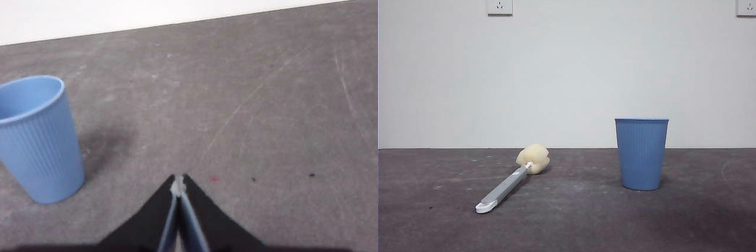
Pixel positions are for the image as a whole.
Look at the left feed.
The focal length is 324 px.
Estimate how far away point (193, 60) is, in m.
0.56
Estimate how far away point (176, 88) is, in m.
0.48
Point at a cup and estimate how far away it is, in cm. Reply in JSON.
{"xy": [31, 137], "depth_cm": 26.8}
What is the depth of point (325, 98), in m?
0.39
